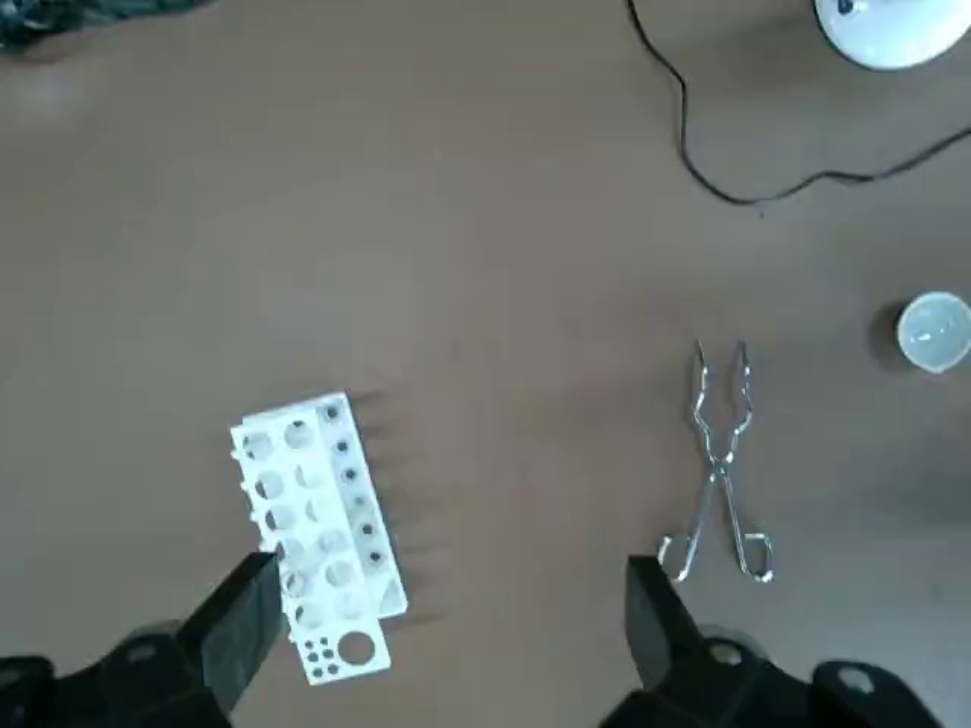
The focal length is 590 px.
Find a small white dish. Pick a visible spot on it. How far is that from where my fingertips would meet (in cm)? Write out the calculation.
Where the fingertips would meet: at (456, 563), depth: about 15.6 cm
Small white dish: at (935, 319), depth: about 51.2 cm
Forward = object depth - fingertip depth = 51.2 - 15.6 = 35.6 cm
Right of the fingertips: about 40.1 cm
Down from the fingertips: about -9.7 cm
Total distance = sqrt(forward^2 + right^2 + down^2) = sqrt(35.6^2 + 40.1^2 + (-9.7)^2) = 54.5 cm
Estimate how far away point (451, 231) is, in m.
0.535
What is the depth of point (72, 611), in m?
0.585
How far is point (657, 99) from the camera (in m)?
0.518
